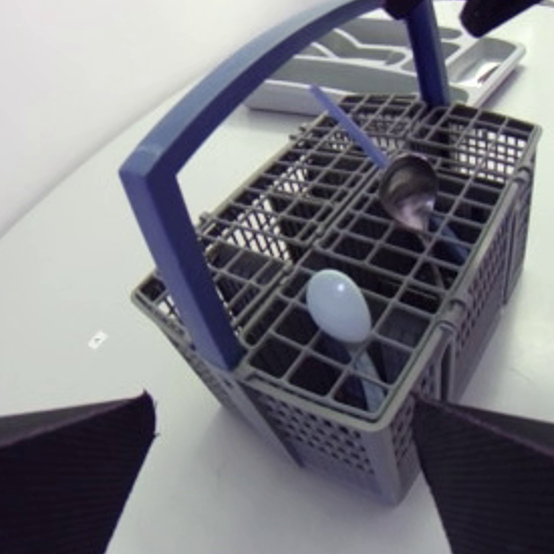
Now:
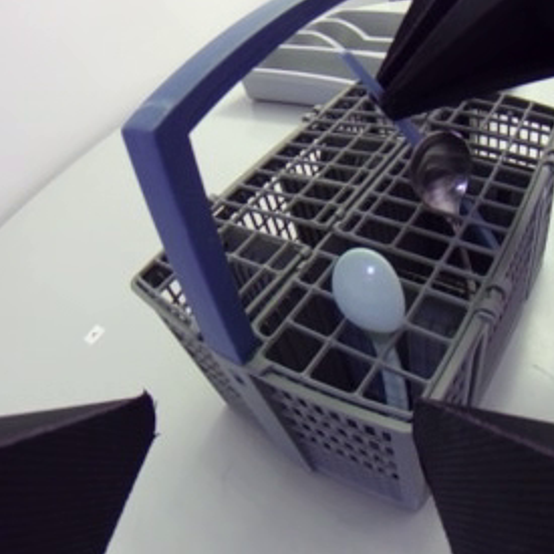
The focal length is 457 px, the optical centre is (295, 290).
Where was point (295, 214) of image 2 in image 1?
[280, 231]
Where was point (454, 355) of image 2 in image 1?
[416, 363]
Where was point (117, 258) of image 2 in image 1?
[119, 268]
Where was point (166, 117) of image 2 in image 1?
[155, 163]
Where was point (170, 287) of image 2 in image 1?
[166, 299]
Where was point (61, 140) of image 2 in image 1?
[63, 148]
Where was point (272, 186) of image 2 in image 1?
[261, 203]
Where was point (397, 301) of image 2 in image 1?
[364, 315]
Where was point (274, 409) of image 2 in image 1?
[261, 411]
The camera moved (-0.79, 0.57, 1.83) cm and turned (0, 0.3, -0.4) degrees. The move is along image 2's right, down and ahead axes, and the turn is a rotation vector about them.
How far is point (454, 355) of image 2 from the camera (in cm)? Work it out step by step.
Same point in image 1: (416, 363)
Lens distortion: too large to triangulate
Depth by eye ~ 14.0 cm
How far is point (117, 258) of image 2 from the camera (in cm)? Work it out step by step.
Same point in image 1: (119, 268)
Lens distortion: too large to triangulate
Depth by eye ~ 43.6 cm
